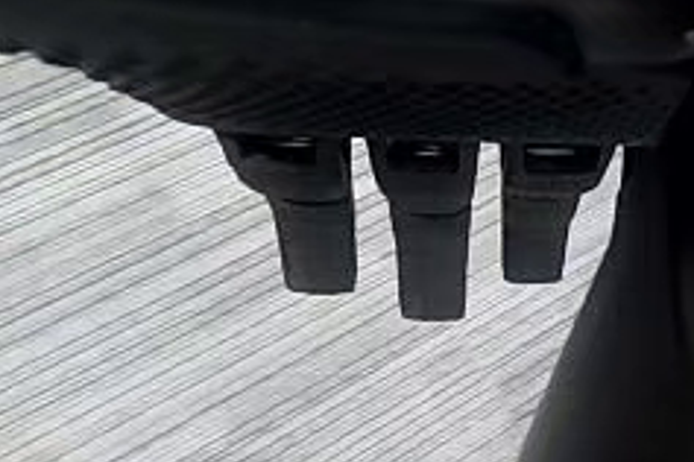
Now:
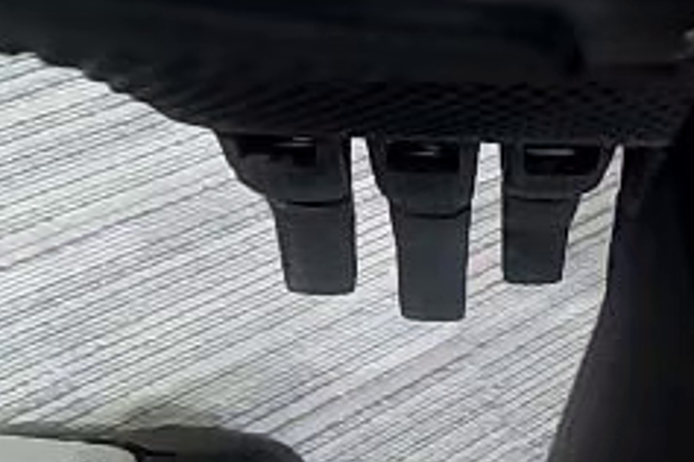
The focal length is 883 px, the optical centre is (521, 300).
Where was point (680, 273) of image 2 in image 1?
on the gripper
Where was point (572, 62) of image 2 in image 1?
on the gripper
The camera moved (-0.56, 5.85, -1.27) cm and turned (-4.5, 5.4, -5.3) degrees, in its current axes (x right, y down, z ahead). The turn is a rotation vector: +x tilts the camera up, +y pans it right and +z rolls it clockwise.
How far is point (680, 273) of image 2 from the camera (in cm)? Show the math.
Match in image 1: it moves with the camera, so can't triangulate
Depth: about 6.7 cm
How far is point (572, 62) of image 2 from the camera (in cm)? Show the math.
Match in image 1: it moves with the camera, so can't triangulate
Depth: about 6.8 cm
